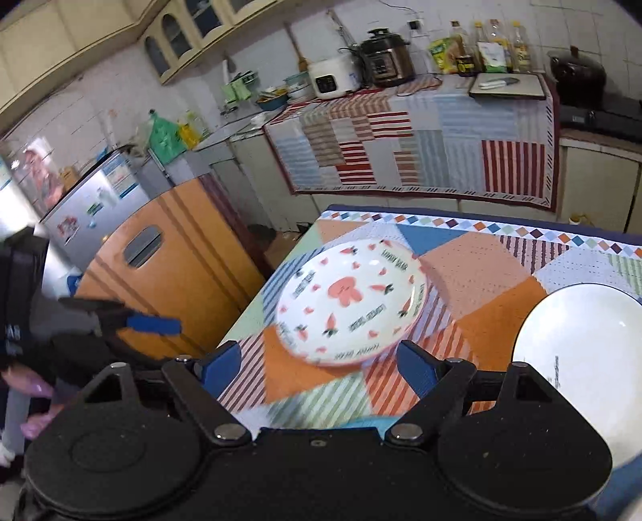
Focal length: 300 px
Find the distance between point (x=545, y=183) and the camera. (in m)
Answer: 0.827 m
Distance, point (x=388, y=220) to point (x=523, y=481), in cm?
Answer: 48.3 cm
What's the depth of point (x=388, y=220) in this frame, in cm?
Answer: 49.1 cm
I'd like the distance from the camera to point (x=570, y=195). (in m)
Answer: 0.782 m
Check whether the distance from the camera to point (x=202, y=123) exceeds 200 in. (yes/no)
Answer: No
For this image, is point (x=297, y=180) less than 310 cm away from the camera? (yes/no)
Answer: Yes
